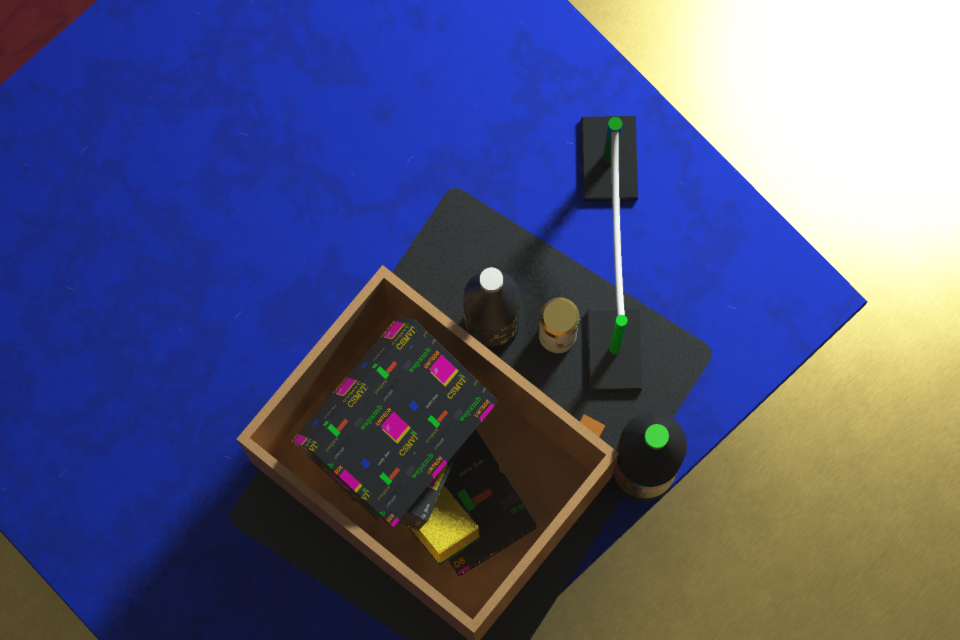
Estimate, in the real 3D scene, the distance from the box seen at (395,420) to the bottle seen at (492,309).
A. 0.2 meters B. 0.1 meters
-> A
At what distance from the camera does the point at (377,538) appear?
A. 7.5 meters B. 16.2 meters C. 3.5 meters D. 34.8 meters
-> C
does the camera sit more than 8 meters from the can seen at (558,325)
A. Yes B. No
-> B
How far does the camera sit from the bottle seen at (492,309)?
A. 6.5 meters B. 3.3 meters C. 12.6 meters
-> B
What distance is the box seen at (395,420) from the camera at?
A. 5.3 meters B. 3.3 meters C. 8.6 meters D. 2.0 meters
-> B
